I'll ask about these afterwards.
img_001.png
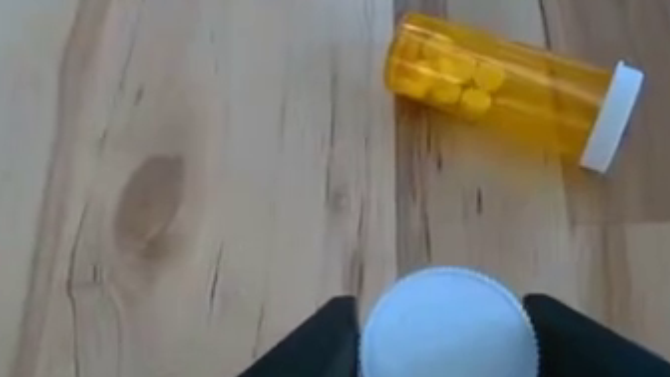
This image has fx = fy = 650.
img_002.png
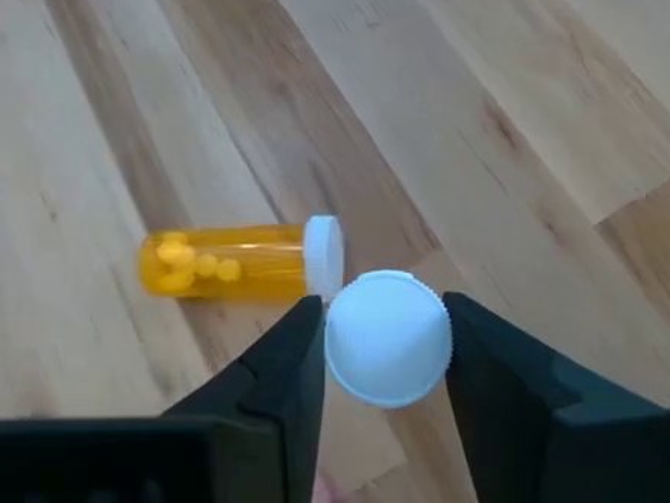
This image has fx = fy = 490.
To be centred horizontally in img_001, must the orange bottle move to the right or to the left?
left
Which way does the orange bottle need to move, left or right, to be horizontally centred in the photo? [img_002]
right
